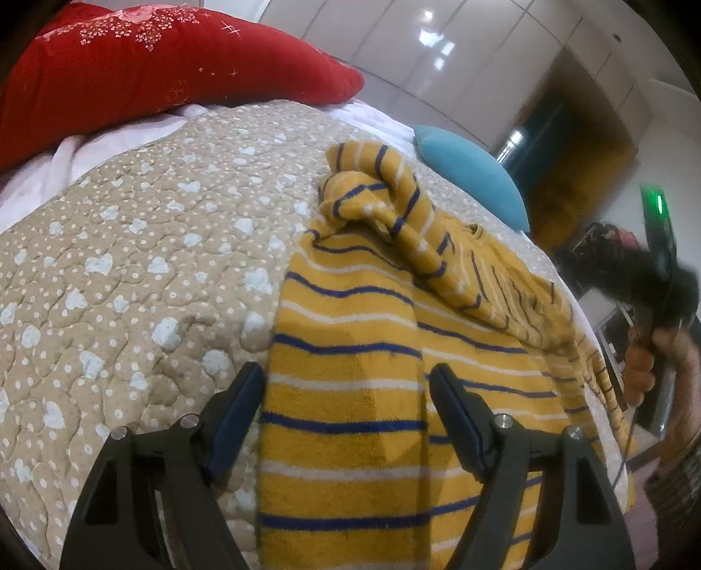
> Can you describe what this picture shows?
A yellow garment with navy and white stripes lies on a patterned bed cover, with cushions behind it, black gripper jaws in front and a hand holding a dark device at the right.
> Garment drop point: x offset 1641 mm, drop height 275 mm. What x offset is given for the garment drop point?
The x offset for the garment drop point is 1641 mm.
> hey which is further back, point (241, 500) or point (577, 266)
Point (577, 266)
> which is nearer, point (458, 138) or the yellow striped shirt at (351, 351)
The yellow striped shirt at (351, 351)
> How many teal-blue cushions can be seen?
One
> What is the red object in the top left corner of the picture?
A red pillow or cushion
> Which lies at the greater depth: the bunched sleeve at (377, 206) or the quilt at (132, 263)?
The bunched sleeve
